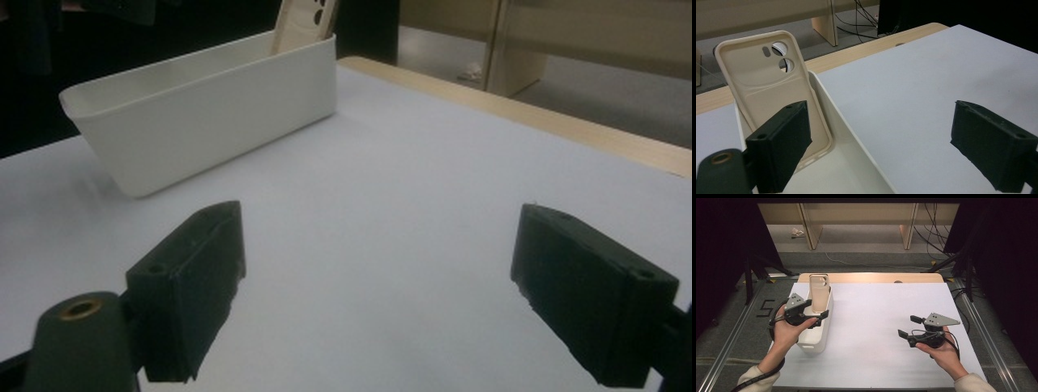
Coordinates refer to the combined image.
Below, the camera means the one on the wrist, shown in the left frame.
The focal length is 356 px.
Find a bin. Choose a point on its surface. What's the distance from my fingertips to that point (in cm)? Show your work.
Where the fingertips would meet: pixel (374, 216), depth ≈ 11.2 cm
Bin: pixel (205, 109), depth ≈ 34.4 cm
Forward = object depth - fingertip depth = 34.4 - 11.2 = 23.2 cm
Right of the fingertips ≈ -14.6 cm
Down from the fingertips ≈ -9.0 cm
Straight-line distance = √(forward² + right² + down²) = √(23.2² + (-14.6)² + (-9.0)²) = 28.9 cm
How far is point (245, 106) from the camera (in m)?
0.369
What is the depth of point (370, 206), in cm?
31.7
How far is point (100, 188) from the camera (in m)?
0.368
